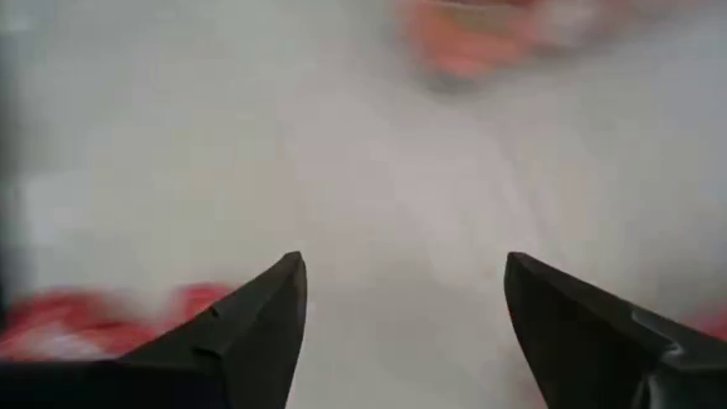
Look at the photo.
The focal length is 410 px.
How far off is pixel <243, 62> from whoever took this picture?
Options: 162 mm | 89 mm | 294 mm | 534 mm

294 mm

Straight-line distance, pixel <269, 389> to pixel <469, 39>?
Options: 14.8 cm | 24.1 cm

24.1 cm

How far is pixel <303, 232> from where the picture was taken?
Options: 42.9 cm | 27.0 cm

27.0 cm

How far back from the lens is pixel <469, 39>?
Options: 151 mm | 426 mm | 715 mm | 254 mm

254 mm

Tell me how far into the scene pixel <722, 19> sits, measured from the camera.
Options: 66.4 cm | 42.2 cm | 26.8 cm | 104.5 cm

26.8 cm

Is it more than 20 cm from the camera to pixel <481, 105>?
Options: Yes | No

Yes

